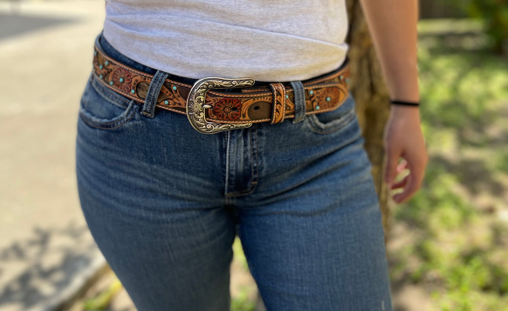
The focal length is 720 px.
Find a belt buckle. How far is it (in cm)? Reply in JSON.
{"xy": [201, 106], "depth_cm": 87.0}
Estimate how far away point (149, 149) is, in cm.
90.3
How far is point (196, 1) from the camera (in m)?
0.878
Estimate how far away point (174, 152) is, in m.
0.899
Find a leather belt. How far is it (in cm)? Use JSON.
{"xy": [223, 102], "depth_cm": 87.9}
